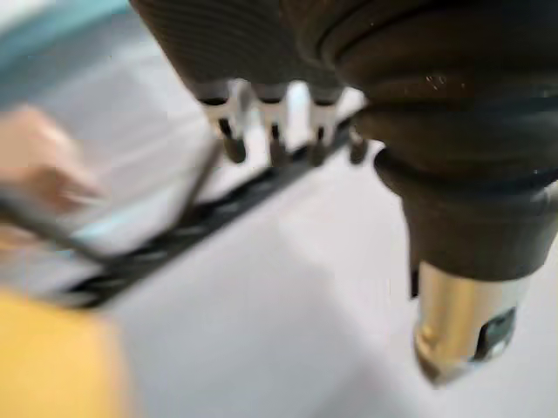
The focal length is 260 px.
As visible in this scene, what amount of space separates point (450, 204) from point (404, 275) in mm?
549

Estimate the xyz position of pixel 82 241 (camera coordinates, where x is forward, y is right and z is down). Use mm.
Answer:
(258, -201, 24)

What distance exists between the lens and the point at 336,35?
0.061m

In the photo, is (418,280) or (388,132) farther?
(418,280)

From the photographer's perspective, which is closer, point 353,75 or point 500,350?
point 353,75

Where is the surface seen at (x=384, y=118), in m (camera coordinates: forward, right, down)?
(0.071, 0.026, -0.026)

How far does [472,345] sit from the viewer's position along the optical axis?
126mm

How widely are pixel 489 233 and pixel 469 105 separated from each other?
0.153 feet

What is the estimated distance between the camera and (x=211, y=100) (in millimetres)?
110

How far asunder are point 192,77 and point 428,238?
98mm

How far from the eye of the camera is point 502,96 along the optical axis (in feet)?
0.170

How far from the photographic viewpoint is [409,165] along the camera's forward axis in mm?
78

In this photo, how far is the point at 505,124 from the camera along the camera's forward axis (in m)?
0.055

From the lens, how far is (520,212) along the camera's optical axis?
7.5cm

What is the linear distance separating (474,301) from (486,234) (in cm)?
3.9

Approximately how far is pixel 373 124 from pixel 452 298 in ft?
0.276

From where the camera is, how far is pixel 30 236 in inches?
9.00

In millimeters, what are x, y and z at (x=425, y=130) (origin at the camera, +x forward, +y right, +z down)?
(65, 33, -21)

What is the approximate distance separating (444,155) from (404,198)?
2.3 centimetres

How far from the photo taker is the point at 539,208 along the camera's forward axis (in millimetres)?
73
